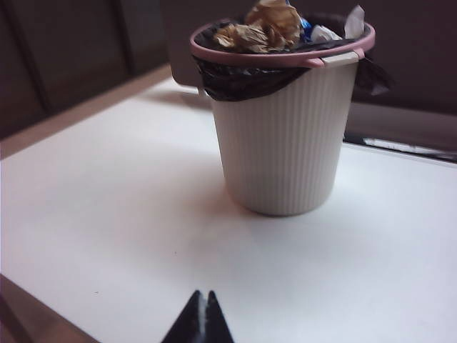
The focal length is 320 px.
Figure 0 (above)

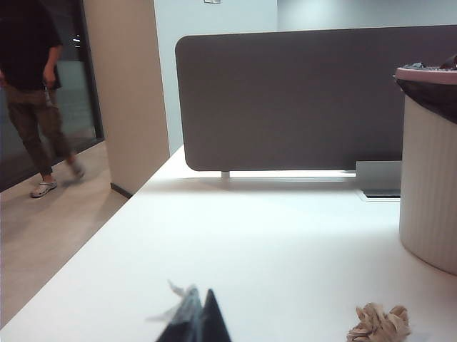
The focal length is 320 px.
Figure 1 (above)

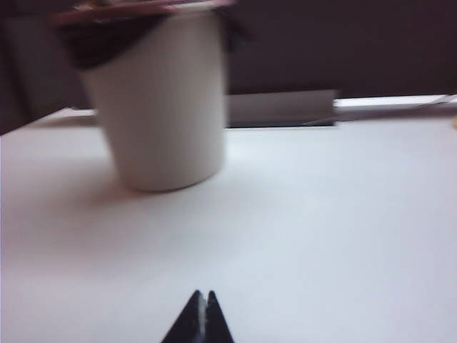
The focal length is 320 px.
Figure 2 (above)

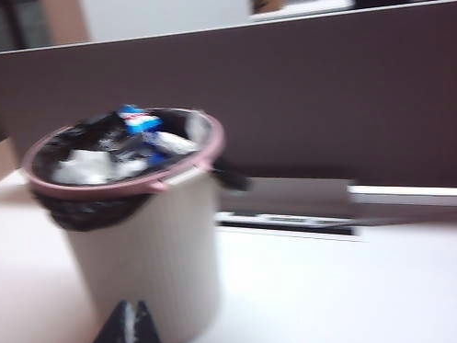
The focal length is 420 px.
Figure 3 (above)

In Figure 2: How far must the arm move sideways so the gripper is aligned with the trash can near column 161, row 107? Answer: Left 0.094 meters.
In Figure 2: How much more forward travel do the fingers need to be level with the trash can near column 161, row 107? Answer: Around 0.348 meters.
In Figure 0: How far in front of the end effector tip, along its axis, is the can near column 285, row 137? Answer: Around 0.321 meters.
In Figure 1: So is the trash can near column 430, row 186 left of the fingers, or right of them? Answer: Right.
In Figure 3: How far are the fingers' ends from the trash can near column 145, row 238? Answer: Around 0.373 meters.
